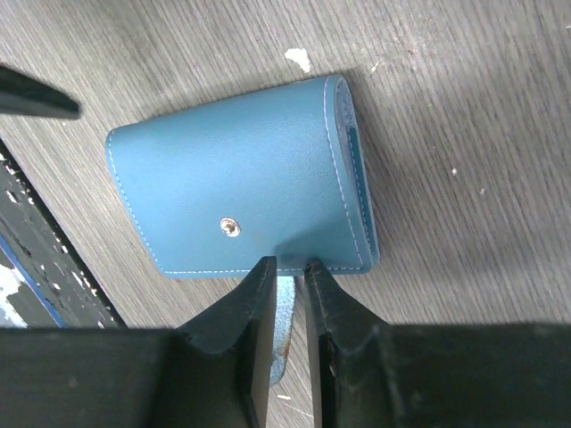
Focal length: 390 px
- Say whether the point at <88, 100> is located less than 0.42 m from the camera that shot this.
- Yes
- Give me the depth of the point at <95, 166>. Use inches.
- 8.2 in
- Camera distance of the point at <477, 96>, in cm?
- 12.0 cm
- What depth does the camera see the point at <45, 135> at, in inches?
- 8.4 in
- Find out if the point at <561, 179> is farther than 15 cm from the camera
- No
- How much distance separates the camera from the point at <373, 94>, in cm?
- 13.3 cm
